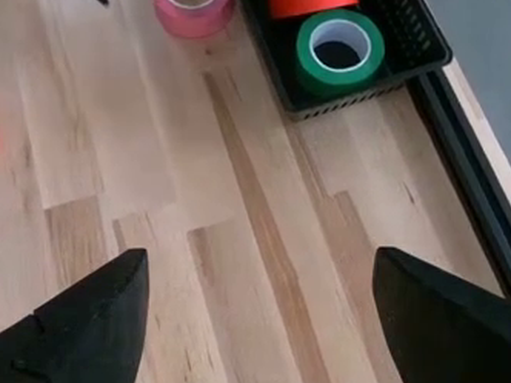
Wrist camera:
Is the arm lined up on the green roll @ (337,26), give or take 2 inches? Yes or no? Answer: no
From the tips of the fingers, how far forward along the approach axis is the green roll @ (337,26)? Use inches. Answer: The green roll @ (337,26) is 10.8 inches ahead.
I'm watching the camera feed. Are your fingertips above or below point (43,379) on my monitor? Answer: In the frame, the fingertips are above point (43,379).
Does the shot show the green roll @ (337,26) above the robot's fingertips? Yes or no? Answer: Yes.
